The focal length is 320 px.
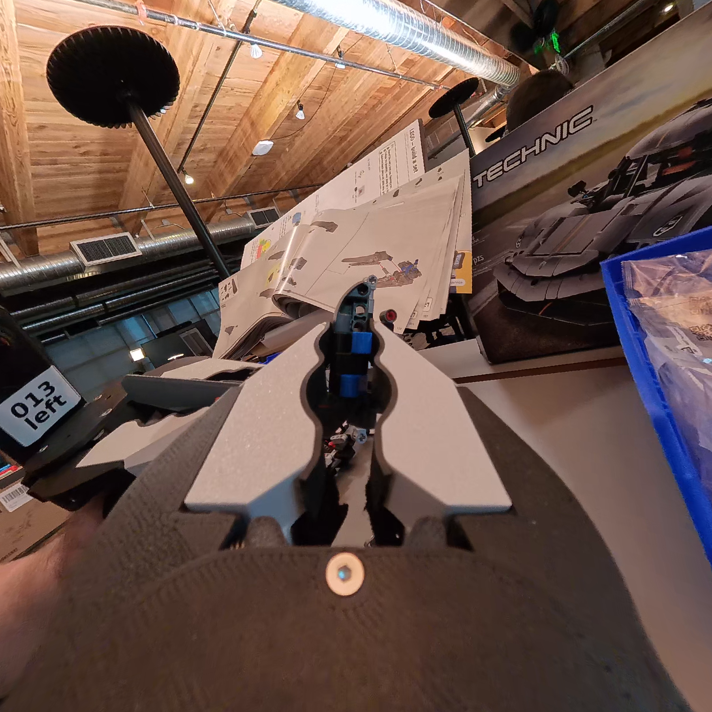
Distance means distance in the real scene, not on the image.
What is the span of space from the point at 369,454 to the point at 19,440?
306 mm

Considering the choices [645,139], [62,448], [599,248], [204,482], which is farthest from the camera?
[599,248]

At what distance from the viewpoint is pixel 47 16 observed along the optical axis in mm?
2068

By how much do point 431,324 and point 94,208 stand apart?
4.880 metres

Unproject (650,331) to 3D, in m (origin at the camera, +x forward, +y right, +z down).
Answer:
(0.255, 0.231, -0.020)

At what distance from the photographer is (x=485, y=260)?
41.6 centimetres

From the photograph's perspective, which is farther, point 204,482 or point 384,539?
point 384,539

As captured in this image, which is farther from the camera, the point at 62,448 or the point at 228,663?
the point at 62,448

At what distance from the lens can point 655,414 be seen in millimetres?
122

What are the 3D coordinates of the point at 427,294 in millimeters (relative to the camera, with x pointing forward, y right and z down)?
(358, 80, -70)

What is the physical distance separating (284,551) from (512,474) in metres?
0.050

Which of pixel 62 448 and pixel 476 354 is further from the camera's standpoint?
pixel 476 354

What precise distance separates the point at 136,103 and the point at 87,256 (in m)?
3.894

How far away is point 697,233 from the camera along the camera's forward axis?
28.7 centimetres

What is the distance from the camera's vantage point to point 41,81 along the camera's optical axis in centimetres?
243.3

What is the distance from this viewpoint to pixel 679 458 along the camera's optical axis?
4.80 inches

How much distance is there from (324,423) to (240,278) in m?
0.583

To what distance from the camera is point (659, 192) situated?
301mm

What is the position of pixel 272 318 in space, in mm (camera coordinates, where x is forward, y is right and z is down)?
(464, -124, -57)

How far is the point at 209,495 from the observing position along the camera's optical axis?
64 millimetres

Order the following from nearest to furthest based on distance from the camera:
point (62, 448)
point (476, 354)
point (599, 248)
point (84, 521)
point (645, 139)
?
point (62, 448) → point (84, 521) → point (645, 139) → point (599, 248) → point (476, 354)

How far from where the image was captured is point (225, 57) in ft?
10.069

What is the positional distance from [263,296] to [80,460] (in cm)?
38.0
